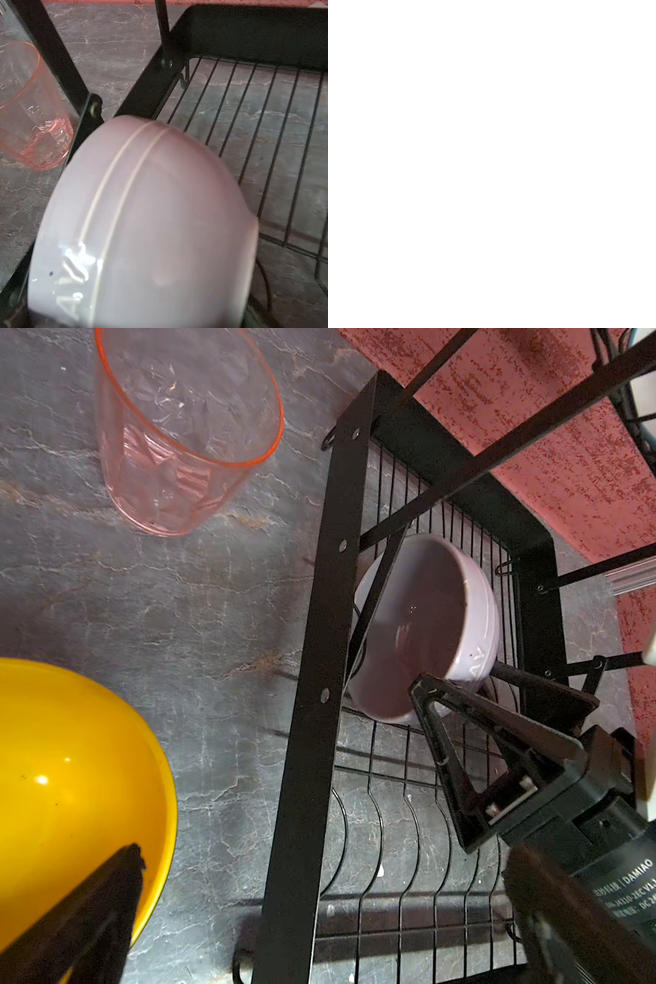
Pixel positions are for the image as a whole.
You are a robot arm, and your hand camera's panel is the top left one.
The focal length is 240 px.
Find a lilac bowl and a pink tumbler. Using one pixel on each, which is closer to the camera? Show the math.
Lilac bowl: at (147, 219), depth ≈ 7.1 cm
Pink tumbler: at (13, 108), depth ≈ 17.7 cm
Comparison: 7.1 < 17.7
Answer: lilac bowl
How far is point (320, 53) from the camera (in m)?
0.177
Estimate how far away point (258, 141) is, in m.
0.201
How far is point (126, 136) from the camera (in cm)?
8.9
